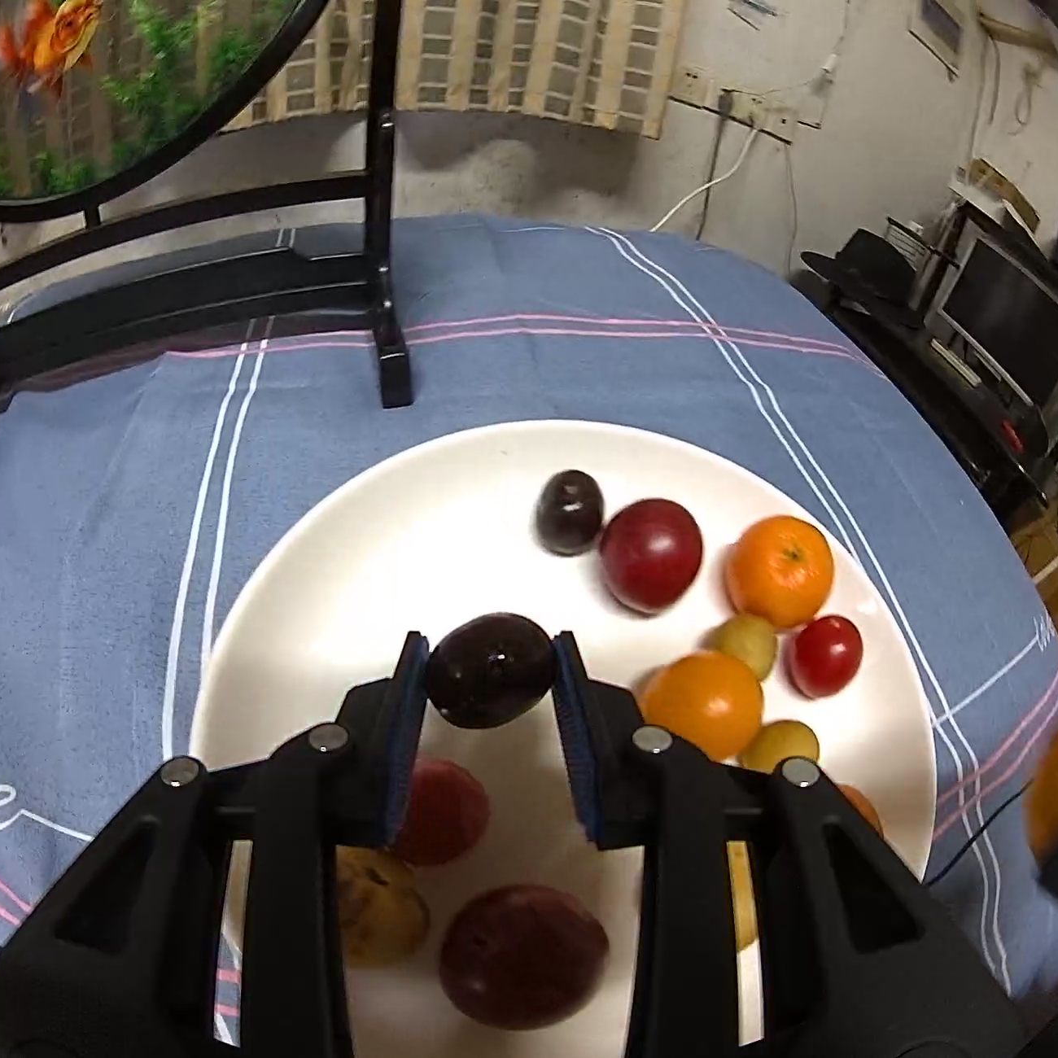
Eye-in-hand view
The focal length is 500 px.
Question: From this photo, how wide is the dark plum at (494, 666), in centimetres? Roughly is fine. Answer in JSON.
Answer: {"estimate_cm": 3}

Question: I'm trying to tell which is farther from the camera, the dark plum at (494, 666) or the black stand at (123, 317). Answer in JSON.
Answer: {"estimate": "black stand"}

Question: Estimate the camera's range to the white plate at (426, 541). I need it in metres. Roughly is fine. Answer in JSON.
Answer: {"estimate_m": 0.18}

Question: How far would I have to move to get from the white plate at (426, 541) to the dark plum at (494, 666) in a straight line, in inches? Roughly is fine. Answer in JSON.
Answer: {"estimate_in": 3}

